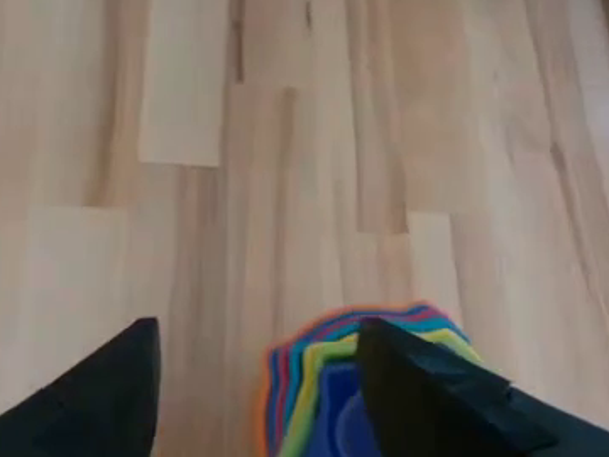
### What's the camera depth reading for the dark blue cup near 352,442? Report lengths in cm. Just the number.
17.8

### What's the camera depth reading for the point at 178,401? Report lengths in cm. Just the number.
23.1

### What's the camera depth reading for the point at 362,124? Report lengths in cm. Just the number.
30.5

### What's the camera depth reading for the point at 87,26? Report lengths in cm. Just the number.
28.6

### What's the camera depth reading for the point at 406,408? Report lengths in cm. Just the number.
8.9

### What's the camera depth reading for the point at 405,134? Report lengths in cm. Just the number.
30.9

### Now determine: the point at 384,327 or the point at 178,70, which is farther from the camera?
point at 178,70

